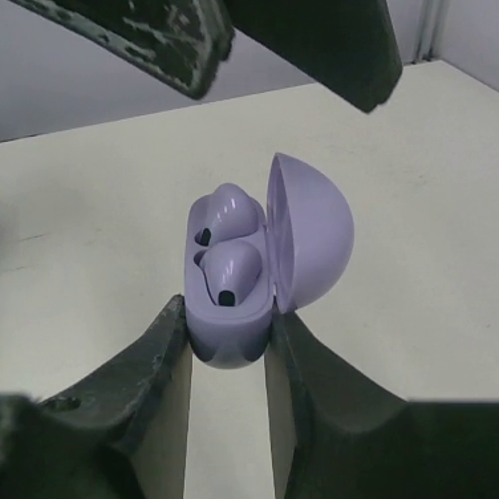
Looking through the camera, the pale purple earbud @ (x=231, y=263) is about 12 centimeters away.
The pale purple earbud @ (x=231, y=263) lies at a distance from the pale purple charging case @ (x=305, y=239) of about 2 centimeters.
